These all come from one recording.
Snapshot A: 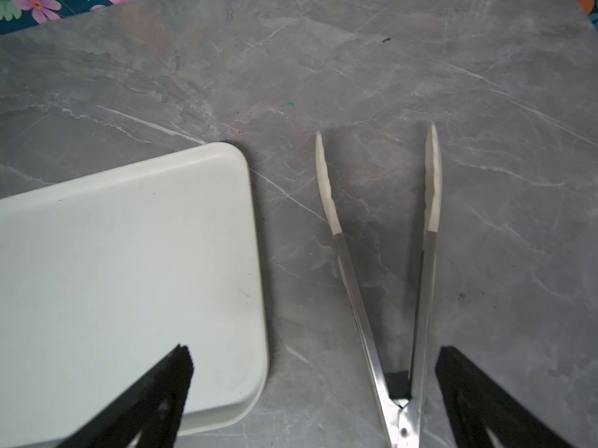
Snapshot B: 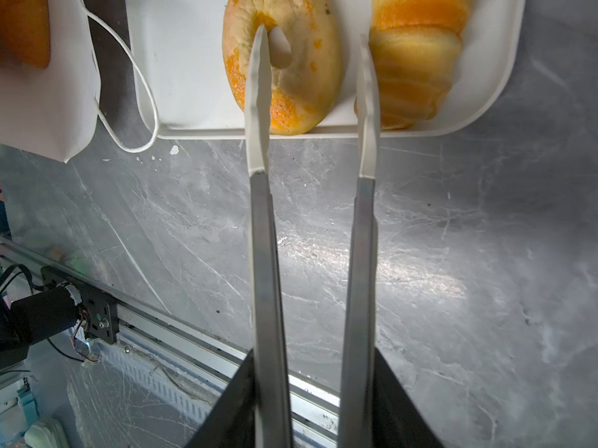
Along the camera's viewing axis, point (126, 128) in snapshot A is 29.7 centimeters out.
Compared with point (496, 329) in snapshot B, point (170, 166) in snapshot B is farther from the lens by 11.3 centimeters.
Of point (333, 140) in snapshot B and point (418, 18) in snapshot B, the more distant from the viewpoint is point (333, 140) in snapshot B.
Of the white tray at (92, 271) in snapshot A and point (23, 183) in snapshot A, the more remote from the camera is point (23, 183) in snapshot A.
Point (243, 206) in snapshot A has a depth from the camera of 23.7 centimeters.
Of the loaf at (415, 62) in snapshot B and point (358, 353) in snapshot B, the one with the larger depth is the loaf at (415, 62) in snapshot B.
